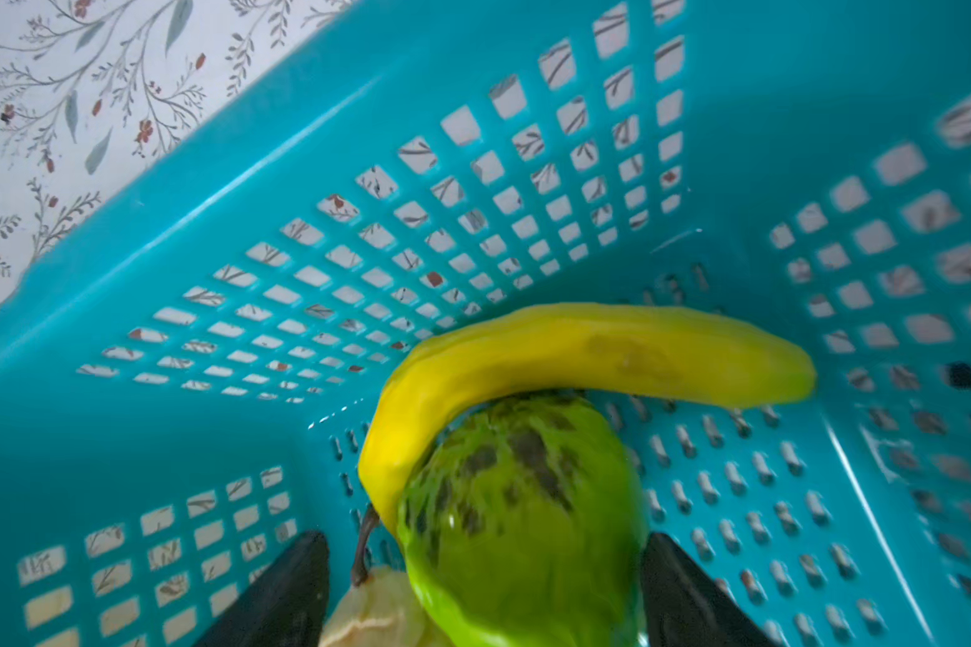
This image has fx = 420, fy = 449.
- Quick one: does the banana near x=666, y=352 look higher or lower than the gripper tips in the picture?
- higher
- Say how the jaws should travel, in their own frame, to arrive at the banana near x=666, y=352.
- right by 0.053 m; up by 0.025 m; forward by 0.040 m
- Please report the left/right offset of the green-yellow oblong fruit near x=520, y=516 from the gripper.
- right by 0.009 m
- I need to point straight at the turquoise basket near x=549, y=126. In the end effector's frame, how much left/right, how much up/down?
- right by 0.015 m; up by 0.081 m
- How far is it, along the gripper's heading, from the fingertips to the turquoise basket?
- 0.038 m
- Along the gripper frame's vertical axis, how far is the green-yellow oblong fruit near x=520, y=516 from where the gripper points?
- up by 0.003 m
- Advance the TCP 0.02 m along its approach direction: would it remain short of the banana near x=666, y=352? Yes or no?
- yes
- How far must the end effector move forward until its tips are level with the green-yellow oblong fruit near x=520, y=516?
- 0.007 m
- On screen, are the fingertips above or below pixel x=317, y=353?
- below
